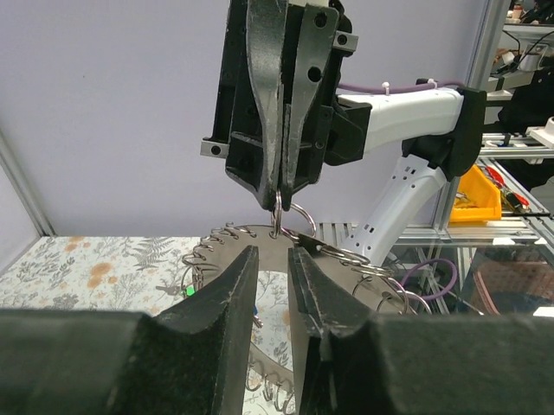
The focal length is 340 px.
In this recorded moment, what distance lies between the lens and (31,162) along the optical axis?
809mm

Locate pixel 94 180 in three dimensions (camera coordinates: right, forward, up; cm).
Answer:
(-45.6, 82.6, 7.9)

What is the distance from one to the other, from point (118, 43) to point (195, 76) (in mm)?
158

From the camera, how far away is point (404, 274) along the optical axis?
0.718 metres

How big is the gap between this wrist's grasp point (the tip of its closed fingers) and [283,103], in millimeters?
76

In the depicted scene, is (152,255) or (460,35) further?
(152,255)

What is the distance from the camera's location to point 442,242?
0.780 m

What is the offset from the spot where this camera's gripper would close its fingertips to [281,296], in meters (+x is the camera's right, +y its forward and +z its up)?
(0.009, 0.513, -0.147)

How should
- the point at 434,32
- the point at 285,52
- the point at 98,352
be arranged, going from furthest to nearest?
1. the point at 434,32
2. the point at 285,52
3. the point at 98,352

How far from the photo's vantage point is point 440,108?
41.9cm

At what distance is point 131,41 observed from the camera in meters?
0.651

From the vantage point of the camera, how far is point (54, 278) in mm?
735

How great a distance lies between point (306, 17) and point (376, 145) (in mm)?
226

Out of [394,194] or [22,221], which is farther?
[22,221]

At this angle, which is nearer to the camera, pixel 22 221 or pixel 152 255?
pixel 152 255

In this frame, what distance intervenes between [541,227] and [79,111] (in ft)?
3.613

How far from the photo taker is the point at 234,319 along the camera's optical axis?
7.8cm

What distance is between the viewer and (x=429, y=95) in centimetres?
40.9

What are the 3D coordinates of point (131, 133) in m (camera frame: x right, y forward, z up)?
(-0.334, 0.754, 0.177)

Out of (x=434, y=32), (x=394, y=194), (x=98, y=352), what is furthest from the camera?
(x=434, y=32)

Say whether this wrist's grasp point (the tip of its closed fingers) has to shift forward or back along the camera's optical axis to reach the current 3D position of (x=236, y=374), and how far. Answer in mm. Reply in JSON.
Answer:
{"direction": "back", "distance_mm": 66}

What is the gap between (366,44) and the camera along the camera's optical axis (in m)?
0.631

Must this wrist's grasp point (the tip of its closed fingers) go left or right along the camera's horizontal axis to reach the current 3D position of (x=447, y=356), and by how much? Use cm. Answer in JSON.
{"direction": "right", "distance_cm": 1.9}

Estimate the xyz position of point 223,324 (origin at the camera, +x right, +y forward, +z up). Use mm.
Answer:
(-11, 66, -22)

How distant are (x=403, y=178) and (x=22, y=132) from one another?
0.834 metres

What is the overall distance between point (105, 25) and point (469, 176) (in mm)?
916

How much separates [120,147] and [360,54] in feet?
1.839
